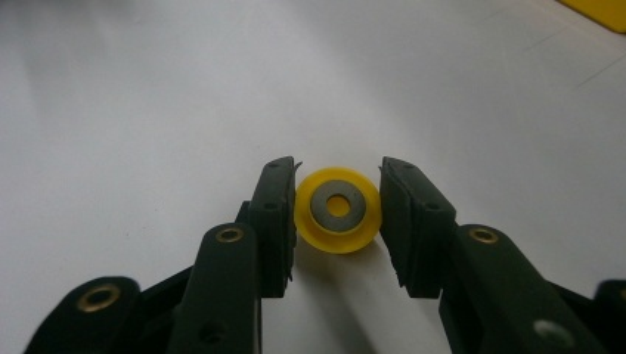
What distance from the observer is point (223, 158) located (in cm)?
13.3

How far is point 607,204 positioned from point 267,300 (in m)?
0.13

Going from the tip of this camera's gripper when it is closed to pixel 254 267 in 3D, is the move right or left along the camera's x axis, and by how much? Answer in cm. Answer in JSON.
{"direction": "left", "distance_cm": 2.0}

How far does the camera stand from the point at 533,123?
14.3 centimetres

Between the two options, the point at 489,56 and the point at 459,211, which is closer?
the point at 459,211

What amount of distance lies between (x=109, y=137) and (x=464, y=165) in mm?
151

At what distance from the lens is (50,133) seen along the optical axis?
13.9cm

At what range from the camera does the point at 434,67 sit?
0.16 meters

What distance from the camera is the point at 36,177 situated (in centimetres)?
12.8

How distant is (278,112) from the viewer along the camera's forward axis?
5.74 inches

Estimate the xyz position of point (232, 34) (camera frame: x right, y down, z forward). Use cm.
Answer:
(-4.4, -7.7, 17.4)

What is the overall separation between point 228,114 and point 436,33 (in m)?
0.12

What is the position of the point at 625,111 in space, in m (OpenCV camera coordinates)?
(0.143, -0.030, 0.146)

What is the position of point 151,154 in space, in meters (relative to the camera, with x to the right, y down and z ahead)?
(-0.068, -0.009, 0.134)

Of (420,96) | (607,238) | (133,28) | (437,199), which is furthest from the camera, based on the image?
(133,28)

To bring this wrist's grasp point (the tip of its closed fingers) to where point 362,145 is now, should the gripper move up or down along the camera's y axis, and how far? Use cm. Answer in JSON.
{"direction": "up", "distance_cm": 2.0}

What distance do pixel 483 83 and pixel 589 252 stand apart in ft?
0.28

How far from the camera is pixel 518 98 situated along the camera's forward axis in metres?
0.15

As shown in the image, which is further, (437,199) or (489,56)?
(489,56)

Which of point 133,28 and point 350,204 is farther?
point 133,28

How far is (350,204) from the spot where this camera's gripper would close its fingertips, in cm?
2.4

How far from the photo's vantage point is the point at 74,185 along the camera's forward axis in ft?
0.41

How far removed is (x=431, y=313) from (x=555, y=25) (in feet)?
0.58

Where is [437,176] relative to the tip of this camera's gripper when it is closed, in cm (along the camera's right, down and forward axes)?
(4.2, -0.7, 1.7)

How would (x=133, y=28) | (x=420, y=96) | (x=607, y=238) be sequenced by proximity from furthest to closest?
(x=133, y=28)
(x=420, y=96)
(x=607, y=238)

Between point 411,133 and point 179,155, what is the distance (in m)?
0.10

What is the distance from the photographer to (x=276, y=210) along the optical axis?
7.2cm
